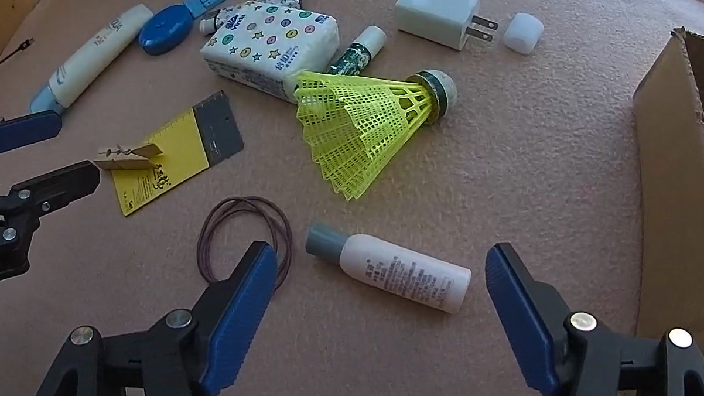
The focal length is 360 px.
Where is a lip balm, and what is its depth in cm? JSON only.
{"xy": [358, 53], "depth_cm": 20.6}
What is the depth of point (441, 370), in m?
0.136
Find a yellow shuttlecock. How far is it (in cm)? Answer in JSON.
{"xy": [366, 125], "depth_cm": 14.1}
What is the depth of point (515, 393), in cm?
12.6
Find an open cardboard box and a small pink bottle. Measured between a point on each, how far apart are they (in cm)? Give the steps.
Open cardboard box: at (671, 192), depth ≈ 12.9 cm
Small pink bottle: at (390, 265), depth ≈ 14.2 cm
Offset across the image ≈ 13.7 cm
Depth offset = 14.2 − 12.9 = 1.3 cm
Straight-line distance = √(offset across the image² + depth offset²) = √(13.7² + 1.3²) = 13.8 cm
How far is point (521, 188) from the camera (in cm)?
17.4
